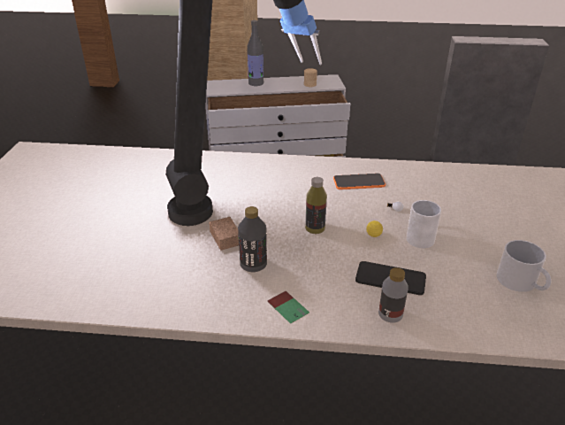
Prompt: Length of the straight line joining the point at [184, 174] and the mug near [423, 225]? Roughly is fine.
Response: 2 feet

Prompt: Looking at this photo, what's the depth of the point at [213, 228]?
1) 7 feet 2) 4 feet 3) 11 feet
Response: 2

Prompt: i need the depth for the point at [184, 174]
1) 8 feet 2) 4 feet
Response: 2

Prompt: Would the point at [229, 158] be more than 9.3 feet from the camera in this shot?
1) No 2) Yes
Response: 1

